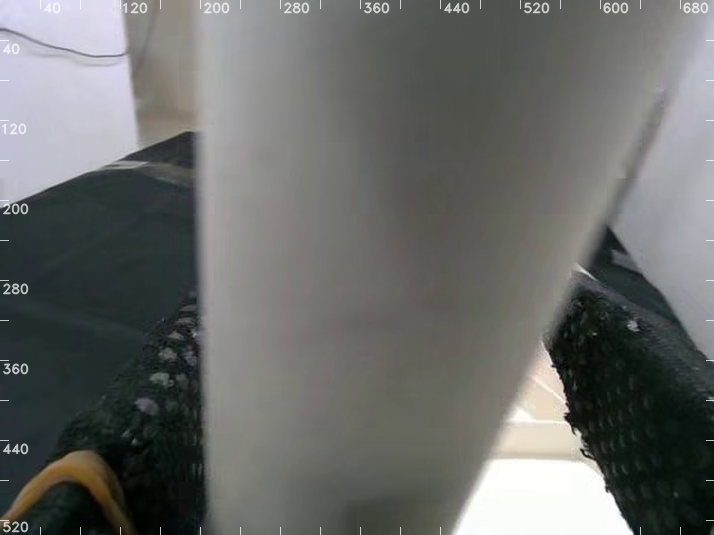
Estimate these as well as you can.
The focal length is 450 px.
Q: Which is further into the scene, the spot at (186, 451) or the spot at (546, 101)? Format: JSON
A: {"value": "spot at (186, 451)"}
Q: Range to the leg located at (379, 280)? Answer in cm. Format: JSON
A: {"value_cm": 5.0}
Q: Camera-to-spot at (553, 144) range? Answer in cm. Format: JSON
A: {"value_cm": 4.5}
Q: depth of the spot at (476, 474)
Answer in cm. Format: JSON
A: {"value_cm": 6.8}
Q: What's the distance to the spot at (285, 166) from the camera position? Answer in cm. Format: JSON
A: {"value_cm": 4.9}
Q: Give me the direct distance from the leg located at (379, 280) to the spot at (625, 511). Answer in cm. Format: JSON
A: {"value_cm": 5.4}
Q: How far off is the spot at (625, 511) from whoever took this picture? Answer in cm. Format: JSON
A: {"value_cm": 6.7}
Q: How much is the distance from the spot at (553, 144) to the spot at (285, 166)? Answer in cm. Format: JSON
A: {"value_cm": 2.8}
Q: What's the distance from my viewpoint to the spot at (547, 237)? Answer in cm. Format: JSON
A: {"value_cm": 5.1}
